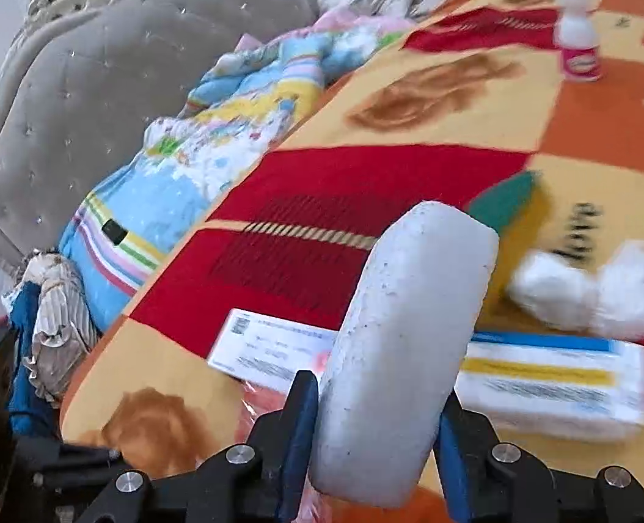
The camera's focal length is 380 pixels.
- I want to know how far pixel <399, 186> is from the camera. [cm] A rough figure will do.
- 31 cm
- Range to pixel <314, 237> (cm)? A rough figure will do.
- 31 cm
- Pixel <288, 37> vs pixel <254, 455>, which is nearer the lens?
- Pixel <254, 455>
